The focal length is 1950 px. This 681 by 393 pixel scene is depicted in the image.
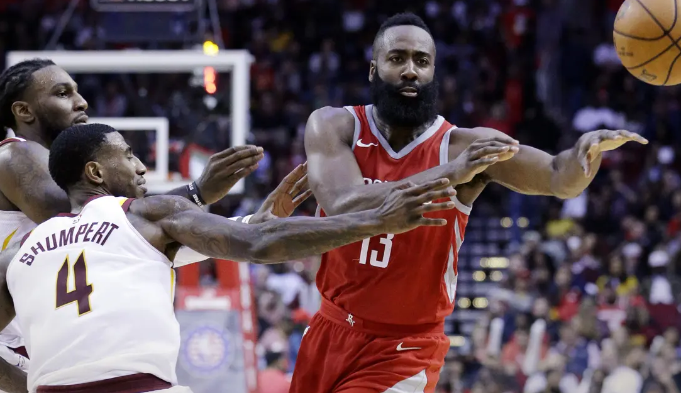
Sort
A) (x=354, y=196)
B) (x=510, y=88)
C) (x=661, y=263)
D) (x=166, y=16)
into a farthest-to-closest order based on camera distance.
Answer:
(x=510, y=88) → (x=661, y=263) → (x=166, y=16) → (x=354, y=196)

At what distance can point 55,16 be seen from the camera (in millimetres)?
38866

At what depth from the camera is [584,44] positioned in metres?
35.5

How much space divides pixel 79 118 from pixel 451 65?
2698 centimetres

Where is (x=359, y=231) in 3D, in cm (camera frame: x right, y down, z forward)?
(7, 13, 726)

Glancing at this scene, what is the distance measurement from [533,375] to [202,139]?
5.73 meters

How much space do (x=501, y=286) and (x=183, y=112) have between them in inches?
358

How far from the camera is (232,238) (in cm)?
750

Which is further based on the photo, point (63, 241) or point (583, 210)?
point (583, 210)

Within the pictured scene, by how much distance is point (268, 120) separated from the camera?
112 ft

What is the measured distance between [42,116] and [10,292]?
207 centimetres

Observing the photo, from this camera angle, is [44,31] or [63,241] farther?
[44,31]

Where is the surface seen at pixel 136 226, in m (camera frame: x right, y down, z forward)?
(-0.78, 0.11, 7.49)

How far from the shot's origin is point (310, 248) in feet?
24.2

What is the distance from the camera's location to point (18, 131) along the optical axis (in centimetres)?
970

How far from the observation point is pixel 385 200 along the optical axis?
7332 millimetres

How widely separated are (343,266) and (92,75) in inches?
496

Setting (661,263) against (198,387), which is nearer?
(198,387)

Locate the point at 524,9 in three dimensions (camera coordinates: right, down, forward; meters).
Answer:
(3.52, -3.58, 37.42)

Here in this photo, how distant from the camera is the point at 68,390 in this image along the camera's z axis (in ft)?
23.1

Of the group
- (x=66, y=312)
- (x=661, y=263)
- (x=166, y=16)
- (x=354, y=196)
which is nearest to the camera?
(x=66, y=312)

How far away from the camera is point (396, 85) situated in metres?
9.63

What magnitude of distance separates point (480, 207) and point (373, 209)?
990 inches
